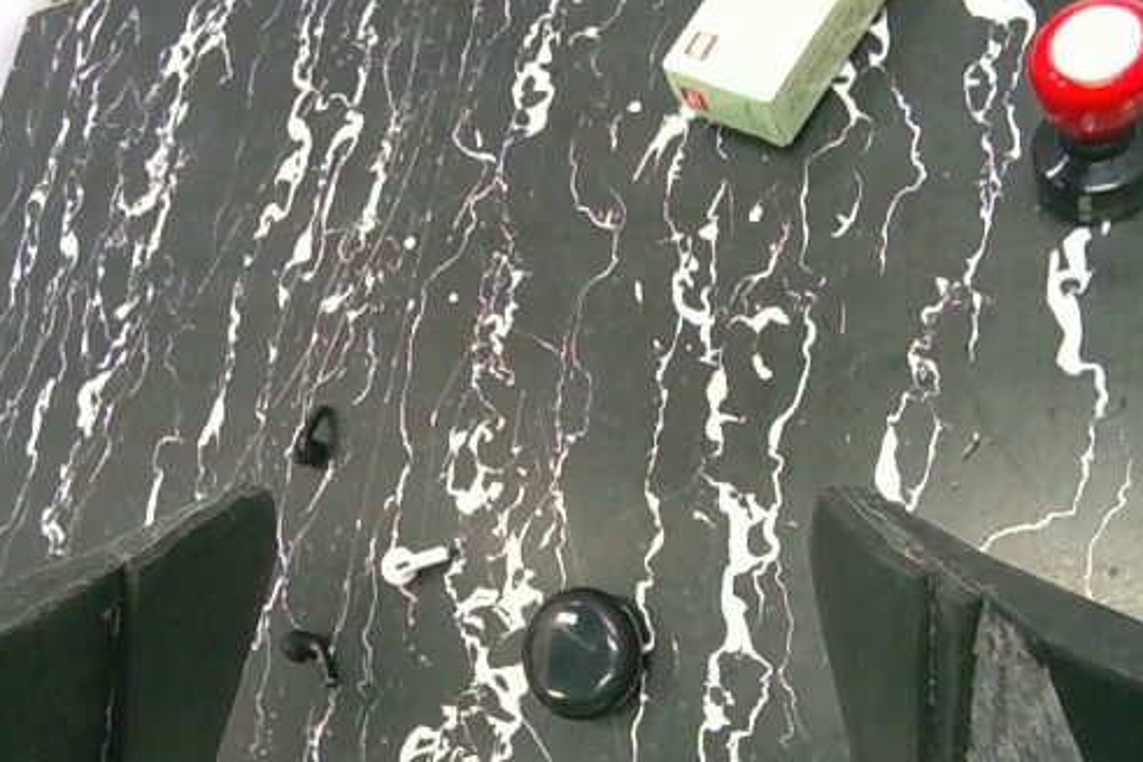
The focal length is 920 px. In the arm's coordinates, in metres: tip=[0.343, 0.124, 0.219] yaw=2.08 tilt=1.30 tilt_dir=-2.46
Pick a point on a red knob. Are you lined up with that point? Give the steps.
Red knob: at (1099, 75)
Spot straight below the gripper: (860, 630)
Error right in the picture: about 0.102 m
Error up in the picture: about 0.136 m
Picture right, in the arm's axes = (cos(yaw), sin(yaw)) = (cos(2.08), sin(2.08)) = (-0.487, 0.873)
Picture up, in the arm's axes = (-sin(yaw), cos(yaw)) = (-0.873, -0.487)
Move = error right * picture right + error up * picture up = 0.102 * (-0.487, 0.873) + 0.136 * (-0.873, -0.487) = (-0.168, 0.023) m
New position = tip + move = (0.343, 0.124) + (-0.168, 0.023) = (0.175, 0.147) m
Distance to move = sqrt((-0.168)^2 + 0.023^2) = 0.170 m
Lined up (within 0.02 m)? 0.170 >= 0.02, so no
